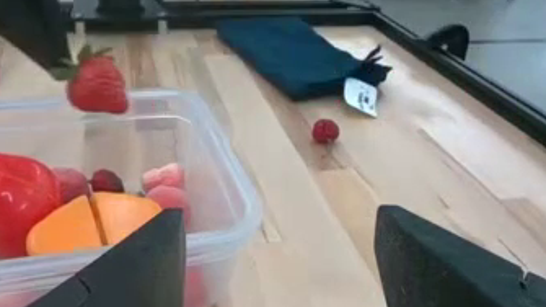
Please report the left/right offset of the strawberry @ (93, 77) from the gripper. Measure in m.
left: 0.088 m
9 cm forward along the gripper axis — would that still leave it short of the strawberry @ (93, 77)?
yes
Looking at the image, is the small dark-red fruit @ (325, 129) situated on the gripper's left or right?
right
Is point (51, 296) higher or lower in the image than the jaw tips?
lower
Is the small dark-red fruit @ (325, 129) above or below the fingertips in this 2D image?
above
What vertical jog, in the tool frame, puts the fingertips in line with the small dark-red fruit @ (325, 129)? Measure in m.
down: 0.100 m
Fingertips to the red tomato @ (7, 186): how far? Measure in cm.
22.6 cm
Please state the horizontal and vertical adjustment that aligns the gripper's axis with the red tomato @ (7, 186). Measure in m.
left: 0.135 m, then down: 0.073 m
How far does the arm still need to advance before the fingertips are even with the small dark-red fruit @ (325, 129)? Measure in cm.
33.2 cm
